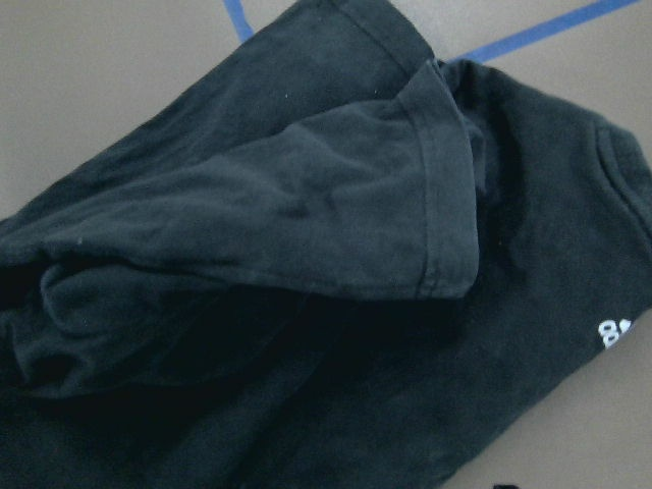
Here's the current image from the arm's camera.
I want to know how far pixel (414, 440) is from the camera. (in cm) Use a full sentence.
Measured from the camera, pixel (414, 440) is 23.1 cm away.
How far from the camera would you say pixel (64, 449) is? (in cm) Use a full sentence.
The range from the camera to pixel (64, 449) is 23.5 cm.
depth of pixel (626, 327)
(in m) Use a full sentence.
The camera is separated from pixel (626, 327) by 0.221 m.
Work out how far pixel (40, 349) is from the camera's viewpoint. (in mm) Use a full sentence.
From the lens, pixel (40, 349) is about 195 mm away.
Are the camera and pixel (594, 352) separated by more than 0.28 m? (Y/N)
N
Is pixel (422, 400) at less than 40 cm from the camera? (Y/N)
Y
